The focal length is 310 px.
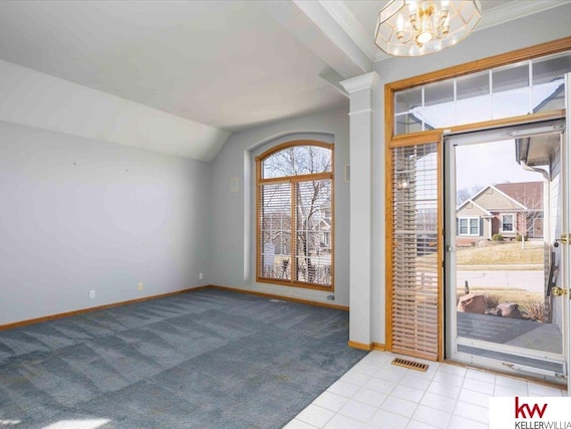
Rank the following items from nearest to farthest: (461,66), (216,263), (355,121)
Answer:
(461,66) → (355,121) → (216,263)

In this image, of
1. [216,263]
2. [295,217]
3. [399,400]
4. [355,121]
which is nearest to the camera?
[399,400]

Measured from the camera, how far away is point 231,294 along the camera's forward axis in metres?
5.96

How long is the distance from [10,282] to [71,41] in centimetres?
312

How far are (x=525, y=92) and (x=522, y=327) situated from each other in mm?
2069

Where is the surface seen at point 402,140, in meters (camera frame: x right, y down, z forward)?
(1.21, -0.76, 3.18)

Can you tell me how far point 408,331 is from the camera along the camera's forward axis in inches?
123

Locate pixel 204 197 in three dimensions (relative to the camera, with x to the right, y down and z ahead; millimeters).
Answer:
(-1727, -362, 6654)

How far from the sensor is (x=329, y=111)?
5.06 meters

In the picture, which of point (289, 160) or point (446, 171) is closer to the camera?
point (446, 171)

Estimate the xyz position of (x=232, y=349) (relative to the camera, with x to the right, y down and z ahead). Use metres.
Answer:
(-0.57, 1.45, 3.36)

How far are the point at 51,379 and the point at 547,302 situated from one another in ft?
14.2

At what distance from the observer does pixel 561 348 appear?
2541 millimetres

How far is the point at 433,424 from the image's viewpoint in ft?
6.73

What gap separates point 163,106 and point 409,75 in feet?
12.0

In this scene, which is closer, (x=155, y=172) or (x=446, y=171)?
(x=446, y=171)

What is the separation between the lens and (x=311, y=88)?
4229mm

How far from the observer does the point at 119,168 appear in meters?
5.27

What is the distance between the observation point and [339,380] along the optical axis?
8.70ft

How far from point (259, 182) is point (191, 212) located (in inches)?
60.9

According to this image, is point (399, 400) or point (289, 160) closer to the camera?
point (399, 400)

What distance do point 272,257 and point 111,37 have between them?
4092 millimetres

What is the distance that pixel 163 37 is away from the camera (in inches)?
122
